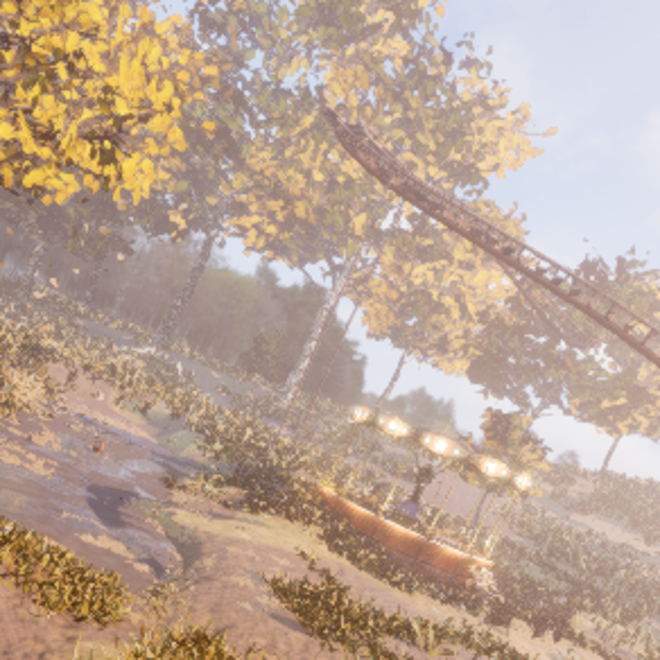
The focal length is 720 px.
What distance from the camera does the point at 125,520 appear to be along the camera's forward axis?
17662 millimetres

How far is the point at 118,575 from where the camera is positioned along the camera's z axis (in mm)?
12483

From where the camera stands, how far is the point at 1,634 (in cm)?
793

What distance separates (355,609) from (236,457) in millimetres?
19941

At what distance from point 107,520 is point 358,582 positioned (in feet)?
25.9

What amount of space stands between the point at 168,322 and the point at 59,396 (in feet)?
112

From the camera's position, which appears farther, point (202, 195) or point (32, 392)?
point (202, 195)

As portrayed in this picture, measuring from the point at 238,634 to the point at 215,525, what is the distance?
30.4ft

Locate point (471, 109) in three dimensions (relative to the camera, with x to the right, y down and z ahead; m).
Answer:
(11.04, -17.99, 70.29)

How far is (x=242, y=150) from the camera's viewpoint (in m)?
59.7

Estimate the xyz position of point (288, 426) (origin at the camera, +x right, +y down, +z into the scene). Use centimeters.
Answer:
(-365, 808, 5982)

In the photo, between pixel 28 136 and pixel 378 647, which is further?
pixel 28 136

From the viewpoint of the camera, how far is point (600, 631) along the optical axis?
1274 inches

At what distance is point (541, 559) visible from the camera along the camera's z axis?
43.7m

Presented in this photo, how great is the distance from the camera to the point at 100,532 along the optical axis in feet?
51.2

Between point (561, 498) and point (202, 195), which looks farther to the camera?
point (202, 195)

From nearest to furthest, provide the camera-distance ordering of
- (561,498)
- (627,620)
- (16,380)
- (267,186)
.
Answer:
(16,380) < (627,620) < (267,186) < (561,498)

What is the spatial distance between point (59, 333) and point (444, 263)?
3356 centimetres

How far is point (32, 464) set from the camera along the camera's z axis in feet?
62.8

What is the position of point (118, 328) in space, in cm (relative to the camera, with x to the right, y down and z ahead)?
(-2318, -10, 7730)

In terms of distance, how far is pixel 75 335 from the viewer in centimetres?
5910

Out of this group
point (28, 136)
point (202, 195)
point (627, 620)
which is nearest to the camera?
point (28, 136)

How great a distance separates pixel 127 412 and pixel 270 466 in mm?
8818
